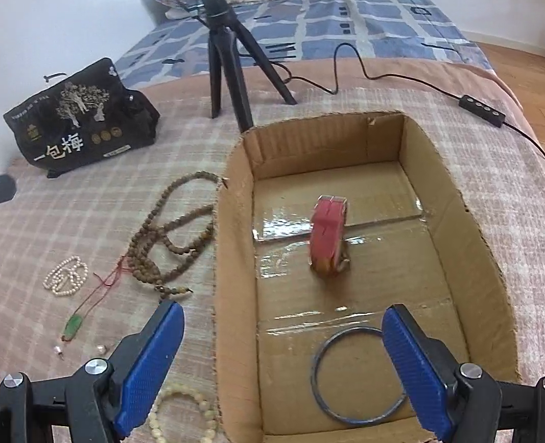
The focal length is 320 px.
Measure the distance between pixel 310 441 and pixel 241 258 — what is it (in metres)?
0.14

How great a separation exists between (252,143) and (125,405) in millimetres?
259

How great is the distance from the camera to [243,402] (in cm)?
17.1

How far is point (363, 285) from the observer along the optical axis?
233 mm

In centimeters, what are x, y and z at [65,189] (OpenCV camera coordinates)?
(-31.6, -4.8, 40.4)

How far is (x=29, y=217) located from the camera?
1.258ft

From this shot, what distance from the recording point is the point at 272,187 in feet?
1.02

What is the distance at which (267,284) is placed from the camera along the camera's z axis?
0.822 ft

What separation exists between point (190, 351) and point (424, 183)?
243mm

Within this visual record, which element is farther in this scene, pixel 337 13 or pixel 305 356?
pixel 337 13

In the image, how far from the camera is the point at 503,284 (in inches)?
5.93

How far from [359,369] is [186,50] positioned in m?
0.76

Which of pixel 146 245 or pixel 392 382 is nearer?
pixel 392 382

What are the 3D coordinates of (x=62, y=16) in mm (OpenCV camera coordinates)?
(-577, -554, 573)

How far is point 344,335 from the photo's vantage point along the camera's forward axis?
211mm

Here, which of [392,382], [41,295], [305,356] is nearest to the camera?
[392,382]

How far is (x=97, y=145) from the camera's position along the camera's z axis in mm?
401
